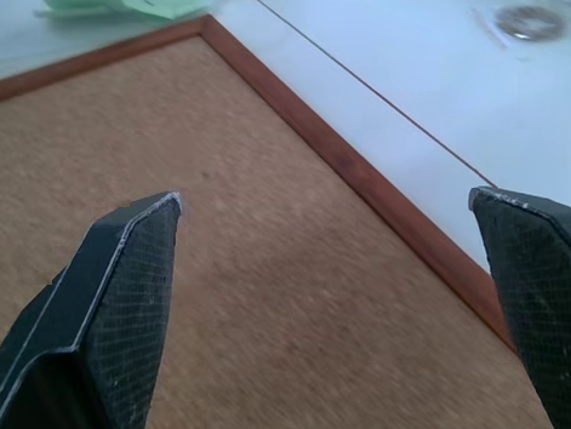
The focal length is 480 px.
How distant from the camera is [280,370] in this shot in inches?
7.01

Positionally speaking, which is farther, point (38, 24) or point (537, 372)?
point (38, 24)

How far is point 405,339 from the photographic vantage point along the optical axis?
0.187 m

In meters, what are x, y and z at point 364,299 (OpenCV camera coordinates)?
(0.032, 0.035, 0.198)

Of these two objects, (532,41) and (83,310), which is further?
(532,41)

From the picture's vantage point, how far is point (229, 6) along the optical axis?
0.355 m

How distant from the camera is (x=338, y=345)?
0.185m

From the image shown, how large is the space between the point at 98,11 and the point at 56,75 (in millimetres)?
79

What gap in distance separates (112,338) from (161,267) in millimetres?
24

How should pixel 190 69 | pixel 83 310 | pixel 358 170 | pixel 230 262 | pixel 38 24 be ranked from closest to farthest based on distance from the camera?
pixel 83 310, pixel 230 262, pixel 358 170, pixel 190 69, pixel 38 24

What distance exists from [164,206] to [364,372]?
11.6 cm

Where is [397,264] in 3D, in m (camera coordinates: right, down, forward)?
(0.048, 0.021, 0.209)

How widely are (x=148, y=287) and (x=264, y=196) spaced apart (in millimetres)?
153

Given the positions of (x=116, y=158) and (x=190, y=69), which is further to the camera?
(x=190, y=69)

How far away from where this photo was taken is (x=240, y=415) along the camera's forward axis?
0.168 metres

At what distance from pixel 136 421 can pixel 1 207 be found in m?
0.189

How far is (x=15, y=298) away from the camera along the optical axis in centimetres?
19.4

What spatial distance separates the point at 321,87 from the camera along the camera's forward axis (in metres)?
0.298

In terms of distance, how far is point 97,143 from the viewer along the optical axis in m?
0.250

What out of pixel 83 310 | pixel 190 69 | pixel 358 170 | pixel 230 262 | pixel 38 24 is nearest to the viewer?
pixel 83 310

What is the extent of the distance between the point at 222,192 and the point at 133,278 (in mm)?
159

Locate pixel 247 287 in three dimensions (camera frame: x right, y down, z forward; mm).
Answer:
(-16, 30, 200)

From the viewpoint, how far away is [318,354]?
18.2 centimetres
